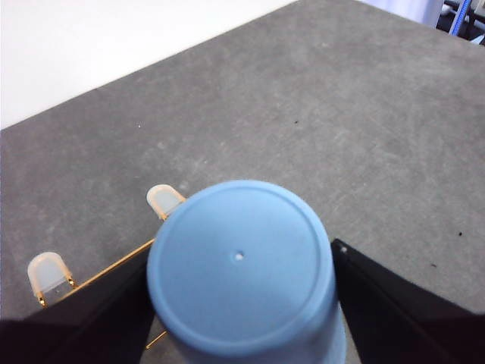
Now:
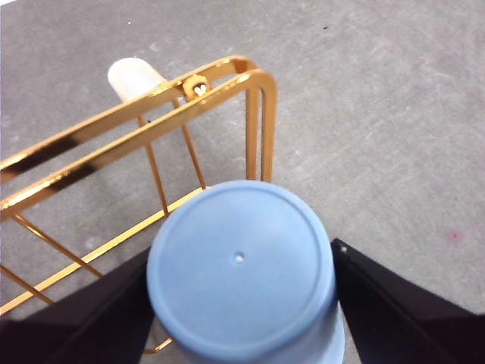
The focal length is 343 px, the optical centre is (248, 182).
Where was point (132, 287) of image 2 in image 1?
on the gripper
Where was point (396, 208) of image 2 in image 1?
hidden
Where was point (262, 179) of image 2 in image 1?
hidden
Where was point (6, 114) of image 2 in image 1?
[41, 208]
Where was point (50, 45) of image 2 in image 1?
[75, 148]
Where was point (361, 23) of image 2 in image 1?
[324, 117]
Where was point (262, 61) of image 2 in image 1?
[248, 151]
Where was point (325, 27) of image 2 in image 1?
[296, 121]
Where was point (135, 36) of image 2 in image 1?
[144, 136]
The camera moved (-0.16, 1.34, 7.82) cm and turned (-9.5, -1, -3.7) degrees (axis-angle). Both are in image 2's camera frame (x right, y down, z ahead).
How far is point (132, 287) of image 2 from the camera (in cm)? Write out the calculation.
In image 1: it moves with the camera, so can't triangulate
Depth by eye ≈ 10.0 cm
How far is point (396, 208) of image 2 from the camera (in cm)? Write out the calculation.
In image 1: hidden, so can't triangulate
Depth by eye ≈ 27.3 cm
